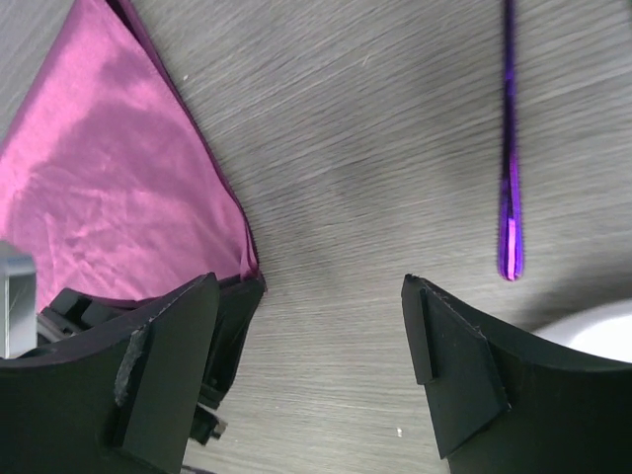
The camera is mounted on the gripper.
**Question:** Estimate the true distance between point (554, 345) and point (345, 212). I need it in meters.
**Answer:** I get 0.16 meters.

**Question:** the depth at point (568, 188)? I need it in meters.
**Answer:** About 0.17 meters.

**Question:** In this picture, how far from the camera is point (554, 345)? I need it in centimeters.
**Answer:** Roughly 8 centimeters from the viewpoint.

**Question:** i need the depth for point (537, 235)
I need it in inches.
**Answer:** 7 inches.

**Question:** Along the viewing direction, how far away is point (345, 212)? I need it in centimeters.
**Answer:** I'd estimate 23 centimeters.

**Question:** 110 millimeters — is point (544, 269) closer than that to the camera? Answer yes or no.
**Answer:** no

